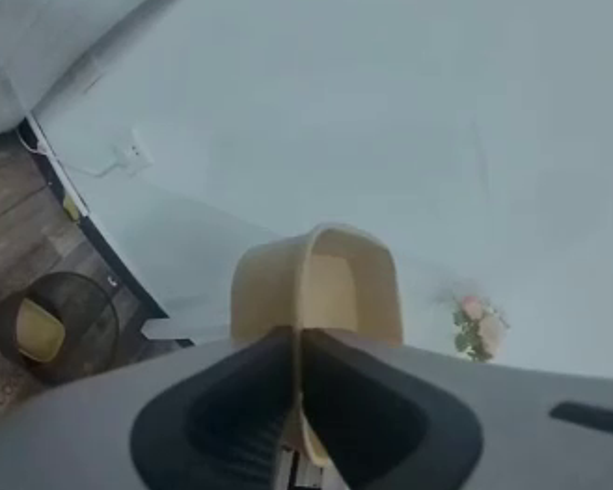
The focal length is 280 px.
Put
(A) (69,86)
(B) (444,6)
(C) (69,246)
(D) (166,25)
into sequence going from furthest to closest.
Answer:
(C) (69,246), (A) (69,86), (D) (166,25), (B) (444,6)

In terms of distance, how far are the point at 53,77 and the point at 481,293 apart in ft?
3.927

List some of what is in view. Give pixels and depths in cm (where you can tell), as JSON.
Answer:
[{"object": "container", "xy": [317, 293]}, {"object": "trash bin", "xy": [53, 325], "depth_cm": 58.3}]

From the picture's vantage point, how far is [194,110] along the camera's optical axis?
1.588 feet

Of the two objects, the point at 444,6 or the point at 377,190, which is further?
the point at 377,190

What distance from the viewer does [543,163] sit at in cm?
46.7

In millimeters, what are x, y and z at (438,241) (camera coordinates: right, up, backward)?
(302, 2, -609)

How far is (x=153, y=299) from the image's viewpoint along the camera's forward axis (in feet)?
2.879

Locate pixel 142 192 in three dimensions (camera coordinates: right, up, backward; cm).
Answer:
(-40.5, 11.8, -62.0)

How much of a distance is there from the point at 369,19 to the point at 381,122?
18.1 cm

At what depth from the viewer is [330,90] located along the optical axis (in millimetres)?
440

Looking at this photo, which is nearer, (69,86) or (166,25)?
(166,25)

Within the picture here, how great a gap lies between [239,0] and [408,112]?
14.26 inches

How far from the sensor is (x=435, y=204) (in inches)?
21.83

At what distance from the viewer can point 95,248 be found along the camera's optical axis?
77.4 centimetres

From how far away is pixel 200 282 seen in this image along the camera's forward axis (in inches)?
30.96

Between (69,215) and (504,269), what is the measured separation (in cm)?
122.0

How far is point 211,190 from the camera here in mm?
593
